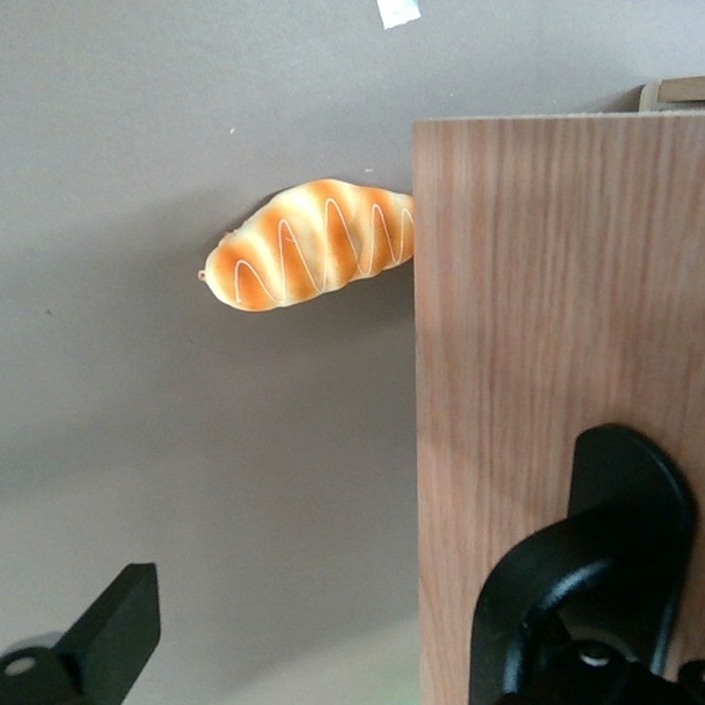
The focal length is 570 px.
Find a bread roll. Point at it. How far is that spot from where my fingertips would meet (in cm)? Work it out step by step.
Where the fingertips would meet: pixel (321, 543), depth ≈ 16.3 cm
Bread roll: pixel (309, 244), depth ≈ 30.8 cm
Ahead = object depth - fingertip depth = 30.8 - 16.3 = 14.5 cm
Right of the fingertips ≈ -1.8 cm
Down from the fingertips ≈ -11.5 cm
Distance = √(ahead² + right² + down²) = √(14.5² + (-1.8)² + (-11.5)²) = 18.6 cm
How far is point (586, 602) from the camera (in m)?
0.126
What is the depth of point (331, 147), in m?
0.336
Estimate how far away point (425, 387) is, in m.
0.201
